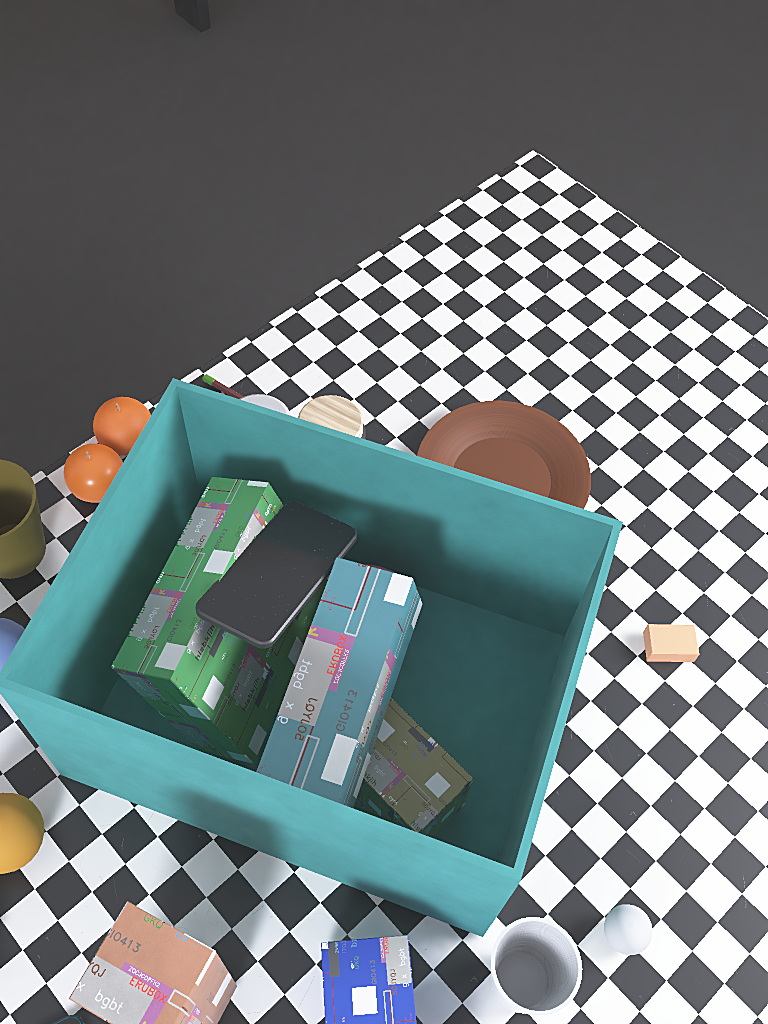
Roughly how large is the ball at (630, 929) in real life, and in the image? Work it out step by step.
Actual span ≈ 3.8 cm
Edge pixels: (604, 929), (651, 929)
Span in the image = 651 - 604 = 47 px
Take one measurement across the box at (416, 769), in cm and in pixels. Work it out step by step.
Actual span ≈ 8.7 cm
Edge pixels: (372, 753), (469, 789)
Span in the image = √((469 - 372)² + (789 - 753)²) = 103 px
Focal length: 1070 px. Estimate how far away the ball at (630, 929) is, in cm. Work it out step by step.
Depth = focal length × actual span / span in the image = 1070 × 3.8 / 47 = 86.5 cm
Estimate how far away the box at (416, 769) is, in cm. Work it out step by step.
Depth = focal length × actual span / span in the image = 1070 × 8.7 / 103 = 90.4 cm
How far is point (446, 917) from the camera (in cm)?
89.6
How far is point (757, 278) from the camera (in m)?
2.223
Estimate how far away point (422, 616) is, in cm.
105.8
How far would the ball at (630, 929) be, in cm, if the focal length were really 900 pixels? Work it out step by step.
Depth = focal length × actual span / span in the image = 900 × 3.8 / 47 = 72.8 cm
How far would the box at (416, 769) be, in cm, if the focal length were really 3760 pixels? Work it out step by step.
Depth = focal length × actual span / span in the image = 3760 × 8.7 / 103 = 317.6 cm
